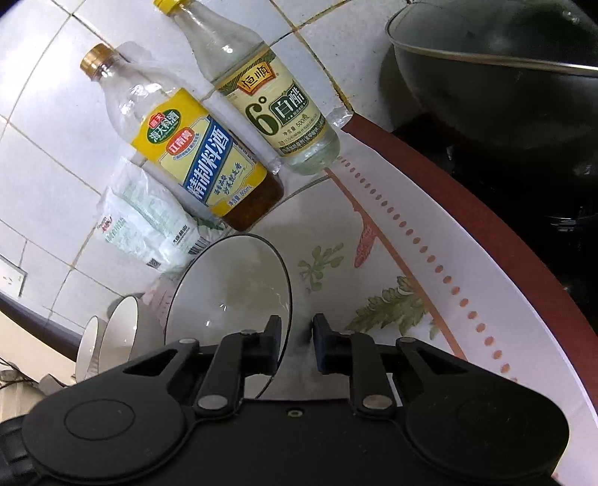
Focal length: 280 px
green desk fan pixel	Green desk fan not found
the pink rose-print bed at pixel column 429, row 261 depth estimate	Not in frame
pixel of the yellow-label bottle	column 194, row 150
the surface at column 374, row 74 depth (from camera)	27.6cm
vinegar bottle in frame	True
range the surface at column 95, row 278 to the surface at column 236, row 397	44.1cm
